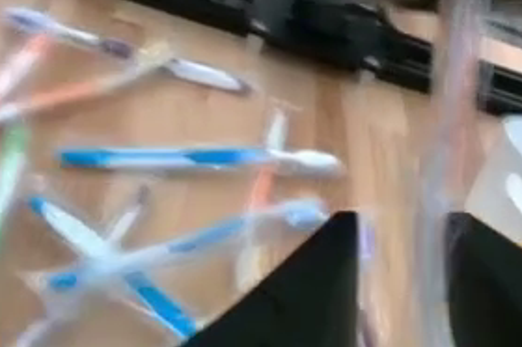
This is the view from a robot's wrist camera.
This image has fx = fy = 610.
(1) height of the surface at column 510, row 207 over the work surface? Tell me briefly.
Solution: It's 4.4 cm up.
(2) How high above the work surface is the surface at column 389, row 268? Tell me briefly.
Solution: Its height is 0.0 cm.
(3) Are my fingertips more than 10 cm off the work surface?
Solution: yes
